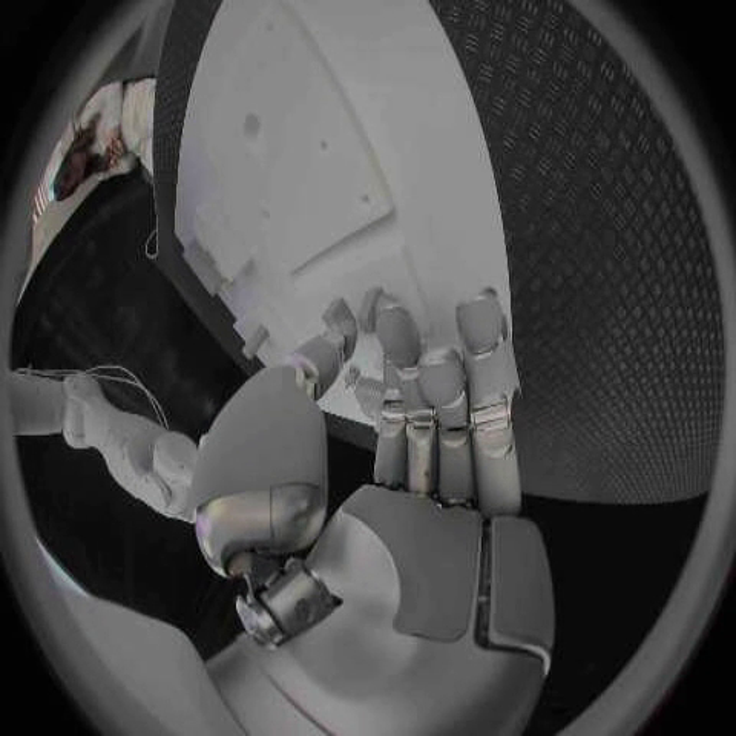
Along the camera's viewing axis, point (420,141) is 0.07 m out.
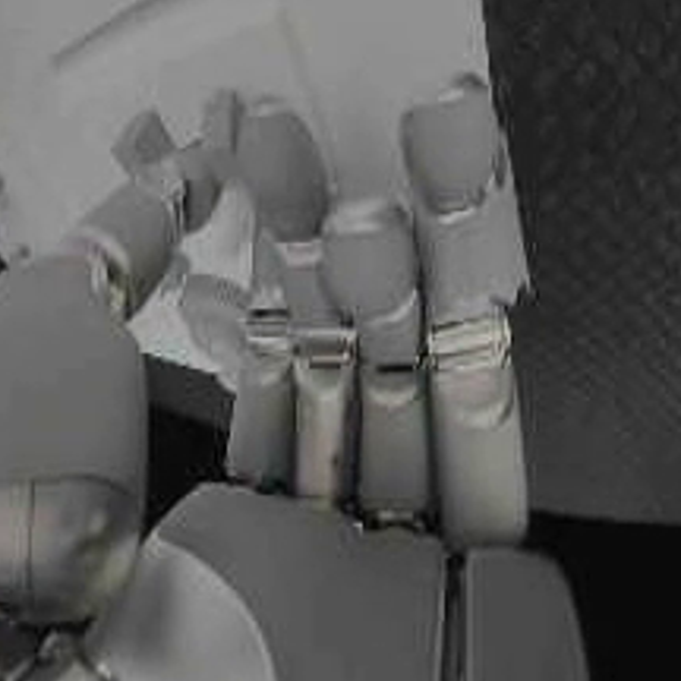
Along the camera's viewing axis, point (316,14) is 0.10 m out.
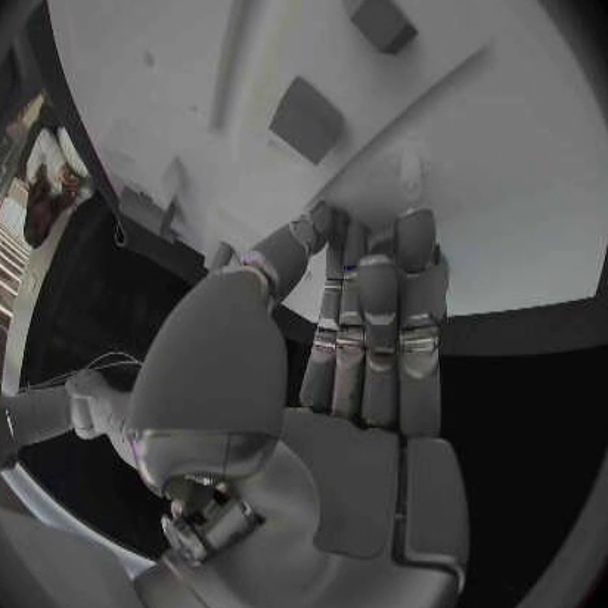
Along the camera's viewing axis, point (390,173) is 0.08 m out.
